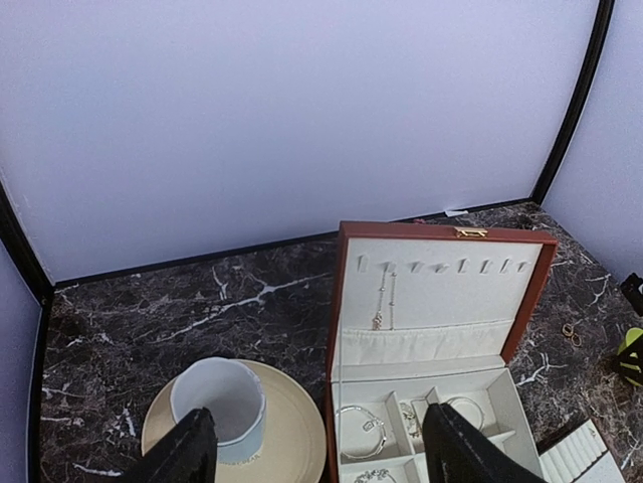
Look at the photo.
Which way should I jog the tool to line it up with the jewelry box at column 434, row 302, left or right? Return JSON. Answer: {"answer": "right"}
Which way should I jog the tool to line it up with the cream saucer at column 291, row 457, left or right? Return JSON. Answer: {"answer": "left"}
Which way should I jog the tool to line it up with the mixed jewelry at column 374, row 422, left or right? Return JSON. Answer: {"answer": "right"}
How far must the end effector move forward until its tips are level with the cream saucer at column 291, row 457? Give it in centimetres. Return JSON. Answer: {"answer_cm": 13.7}
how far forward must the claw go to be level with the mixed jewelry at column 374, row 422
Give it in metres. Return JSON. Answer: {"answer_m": 0.183}
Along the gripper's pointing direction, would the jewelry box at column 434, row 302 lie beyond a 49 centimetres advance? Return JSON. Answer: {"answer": false}
